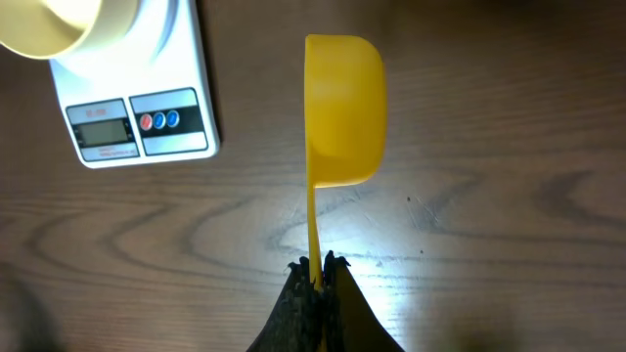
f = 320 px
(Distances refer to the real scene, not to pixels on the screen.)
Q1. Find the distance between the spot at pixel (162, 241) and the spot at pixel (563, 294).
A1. ~36.8 cm

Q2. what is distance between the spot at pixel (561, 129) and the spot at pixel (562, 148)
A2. ~1.4 cm

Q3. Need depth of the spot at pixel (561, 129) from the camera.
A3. ~23.2 cm

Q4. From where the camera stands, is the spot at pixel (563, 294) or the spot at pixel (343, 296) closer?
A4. the spot at pixel (343, 296)

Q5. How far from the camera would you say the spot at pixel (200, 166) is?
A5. ~30.4 cm

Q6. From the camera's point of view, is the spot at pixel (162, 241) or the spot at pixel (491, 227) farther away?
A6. the spot at pixel (162, 241)

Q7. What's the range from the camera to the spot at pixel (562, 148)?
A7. ~23.4 cm

